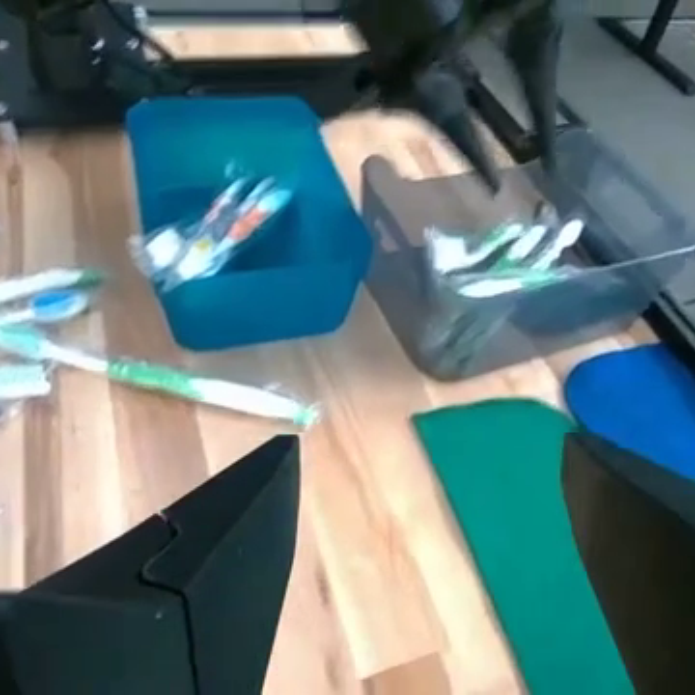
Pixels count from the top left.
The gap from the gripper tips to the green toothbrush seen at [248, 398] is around 26.3 centimeters.
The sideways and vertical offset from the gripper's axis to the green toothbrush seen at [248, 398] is 8.8 centimeters left and 9.8 centimeters down.
